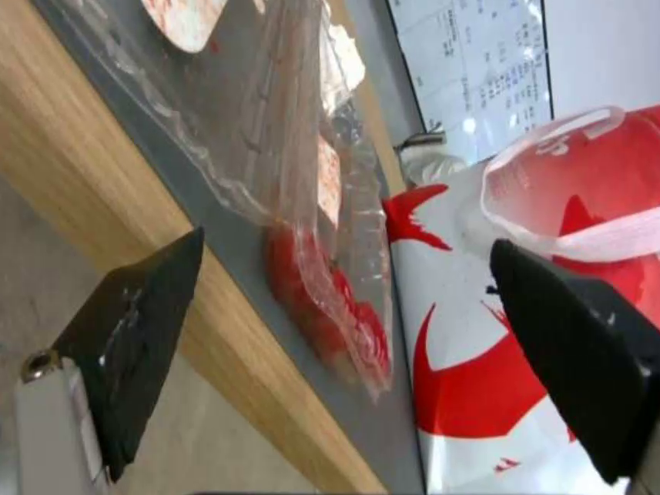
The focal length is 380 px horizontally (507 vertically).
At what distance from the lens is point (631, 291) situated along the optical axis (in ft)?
0.96

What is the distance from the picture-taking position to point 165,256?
0.10 m

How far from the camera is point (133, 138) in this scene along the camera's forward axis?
111mm

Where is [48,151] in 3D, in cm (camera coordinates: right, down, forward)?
(-7.0, -1.8, 8.9)

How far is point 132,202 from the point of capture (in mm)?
106

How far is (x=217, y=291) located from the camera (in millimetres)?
134

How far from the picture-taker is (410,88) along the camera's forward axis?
334.3 cm

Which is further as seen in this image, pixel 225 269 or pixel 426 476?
pixel 426 476

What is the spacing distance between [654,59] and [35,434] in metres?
3.75

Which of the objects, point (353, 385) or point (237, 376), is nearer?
point (237, 376)

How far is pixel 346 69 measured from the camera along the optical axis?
365 mm

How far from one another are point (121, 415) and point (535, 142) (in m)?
0.38

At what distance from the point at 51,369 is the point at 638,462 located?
12.0 centimetres

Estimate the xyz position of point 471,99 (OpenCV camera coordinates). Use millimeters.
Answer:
(1199, -945, 3220)

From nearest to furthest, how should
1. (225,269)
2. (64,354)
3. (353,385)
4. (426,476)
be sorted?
(64,354), (225,269), (353,385), (426,476)

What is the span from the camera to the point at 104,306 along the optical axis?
8.2 centimetres

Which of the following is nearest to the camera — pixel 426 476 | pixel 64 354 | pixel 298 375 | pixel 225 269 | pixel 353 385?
pixel 64 354

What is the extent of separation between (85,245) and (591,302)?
0.14 m

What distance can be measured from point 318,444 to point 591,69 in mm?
3464

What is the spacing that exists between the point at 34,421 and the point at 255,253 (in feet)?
0.35

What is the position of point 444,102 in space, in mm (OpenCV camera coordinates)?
(982, -937, 3256)

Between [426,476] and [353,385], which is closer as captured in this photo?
[353,385]

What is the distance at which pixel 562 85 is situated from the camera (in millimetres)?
2924
